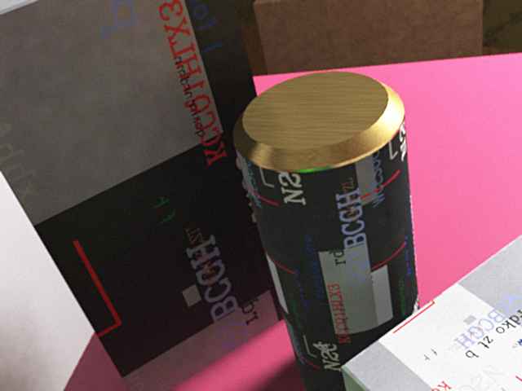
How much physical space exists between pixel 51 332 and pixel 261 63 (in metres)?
2.15

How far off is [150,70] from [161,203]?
5.2cm

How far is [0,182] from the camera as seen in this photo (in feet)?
2.15

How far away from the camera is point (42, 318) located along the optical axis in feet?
2.35

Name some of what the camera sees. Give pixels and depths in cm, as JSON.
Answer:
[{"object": "can", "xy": [332, 213], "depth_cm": 17.6}]

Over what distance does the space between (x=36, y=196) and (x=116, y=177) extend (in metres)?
0.03

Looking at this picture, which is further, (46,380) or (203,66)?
(46,380)

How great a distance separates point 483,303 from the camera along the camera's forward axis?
0.594 ft

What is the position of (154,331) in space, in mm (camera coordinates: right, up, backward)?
(-45, -58, -256)

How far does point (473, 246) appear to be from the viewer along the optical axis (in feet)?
1.01

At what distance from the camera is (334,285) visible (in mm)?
194

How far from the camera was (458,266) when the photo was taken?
29.9cm

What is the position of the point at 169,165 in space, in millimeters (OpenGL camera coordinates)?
(-34, 11, -223)

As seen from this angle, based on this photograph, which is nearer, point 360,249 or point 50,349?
point 360,249

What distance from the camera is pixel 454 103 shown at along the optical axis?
1.359ft

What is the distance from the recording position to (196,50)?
0.21 metres

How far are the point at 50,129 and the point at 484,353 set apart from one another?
0.15 metres

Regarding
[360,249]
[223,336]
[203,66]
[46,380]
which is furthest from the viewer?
[46,380]
